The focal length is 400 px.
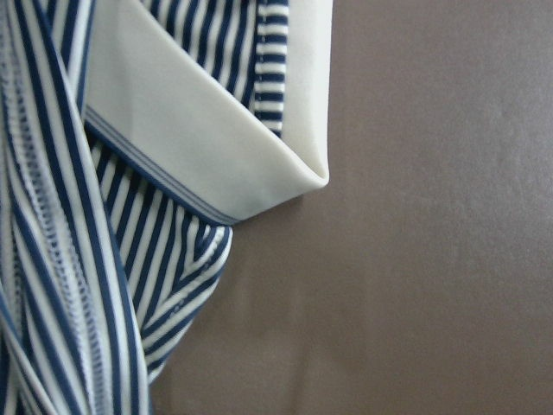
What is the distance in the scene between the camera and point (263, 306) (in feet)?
0.536

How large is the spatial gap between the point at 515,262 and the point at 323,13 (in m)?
0.150

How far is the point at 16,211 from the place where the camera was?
0.414 feet

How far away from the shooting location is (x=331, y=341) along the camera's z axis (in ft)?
0.565

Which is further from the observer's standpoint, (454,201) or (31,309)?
(454,201)

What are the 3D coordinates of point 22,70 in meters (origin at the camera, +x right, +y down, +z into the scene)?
(-0.080, -0.043, 0.125)

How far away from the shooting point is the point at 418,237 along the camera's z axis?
181 mm

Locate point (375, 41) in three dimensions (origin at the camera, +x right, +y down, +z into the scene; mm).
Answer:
(42, -71, 173)

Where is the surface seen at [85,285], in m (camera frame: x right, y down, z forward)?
(-0.065, 0.027, 0.135)

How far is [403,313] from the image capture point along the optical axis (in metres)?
0.181

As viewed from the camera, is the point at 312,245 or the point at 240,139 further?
the point at 312,245

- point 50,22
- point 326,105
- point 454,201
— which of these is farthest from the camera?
point 454,201

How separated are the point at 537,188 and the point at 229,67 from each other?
6.44 inches

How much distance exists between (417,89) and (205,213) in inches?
4.34

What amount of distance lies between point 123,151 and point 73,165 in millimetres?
17

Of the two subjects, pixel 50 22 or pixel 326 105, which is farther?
pixel 326 105

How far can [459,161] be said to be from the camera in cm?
18.6

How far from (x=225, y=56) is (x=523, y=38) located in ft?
0.490

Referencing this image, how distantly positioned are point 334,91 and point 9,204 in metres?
0.127

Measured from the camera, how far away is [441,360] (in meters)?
0.188

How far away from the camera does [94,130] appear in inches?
5.45

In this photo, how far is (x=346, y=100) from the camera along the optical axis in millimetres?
170

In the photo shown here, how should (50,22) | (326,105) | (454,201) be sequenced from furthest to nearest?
(454,201) > (326,105) > (50,22)
